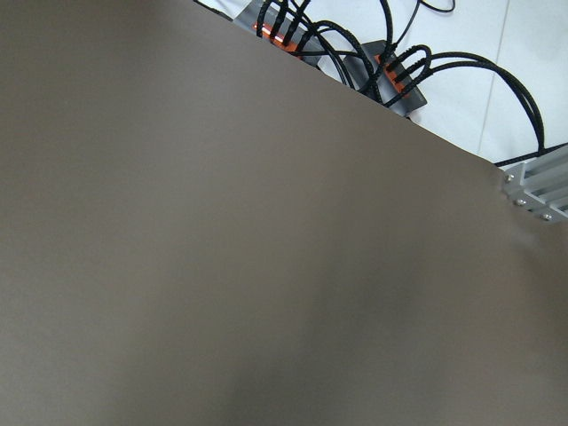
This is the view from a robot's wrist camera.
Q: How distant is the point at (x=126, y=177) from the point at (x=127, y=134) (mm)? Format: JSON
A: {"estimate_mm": 34}
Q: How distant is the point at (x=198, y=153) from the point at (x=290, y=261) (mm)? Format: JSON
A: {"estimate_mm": 110}
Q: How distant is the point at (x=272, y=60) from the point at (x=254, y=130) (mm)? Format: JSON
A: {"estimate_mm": 73}
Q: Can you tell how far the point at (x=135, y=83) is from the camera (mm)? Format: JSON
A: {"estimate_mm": 321}
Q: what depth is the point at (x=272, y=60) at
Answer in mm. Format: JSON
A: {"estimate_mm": 367}
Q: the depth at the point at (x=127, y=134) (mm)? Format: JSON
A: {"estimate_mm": 308}
